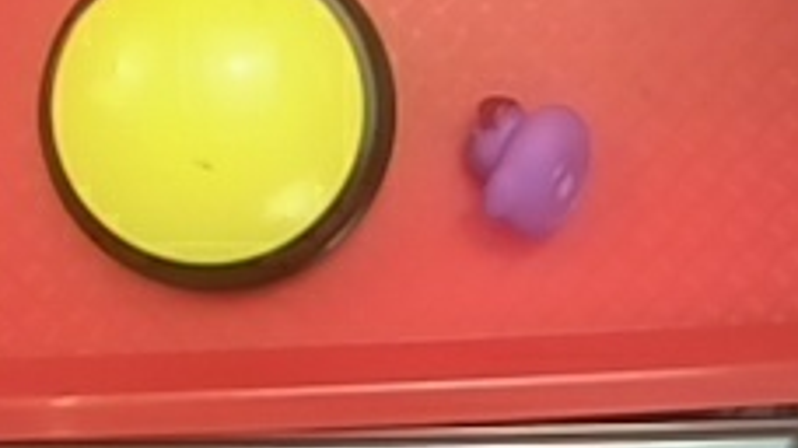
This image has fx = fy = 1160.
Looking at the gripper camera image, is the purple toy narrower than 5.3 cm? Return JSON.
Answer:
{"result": true}
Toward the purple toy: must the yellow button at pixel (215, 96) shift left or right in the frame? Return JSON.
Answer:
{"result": "right"}
